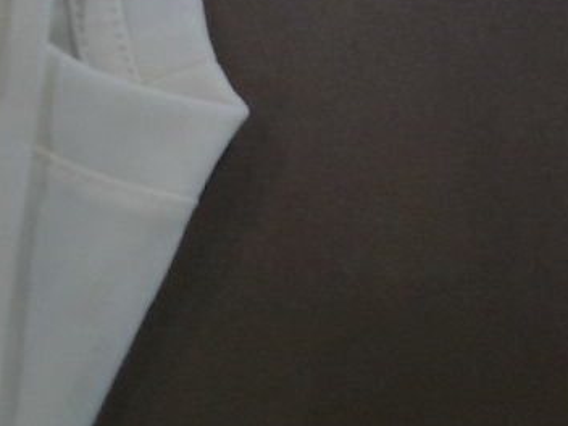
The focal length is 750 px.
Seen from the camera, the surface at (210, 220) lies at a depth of 16.3 centimeters.
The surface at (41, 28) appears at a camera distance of 15.7 centimeters.
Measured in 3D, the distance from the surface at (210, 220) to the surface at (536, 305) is 7.8 centimeters.
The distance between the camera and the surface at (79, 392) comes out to 15.6 centimeters.
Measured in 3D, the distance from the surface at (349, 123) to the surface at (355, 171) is 1.1 centimeters.
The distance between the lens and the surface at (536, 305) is 17.4 centimeters.
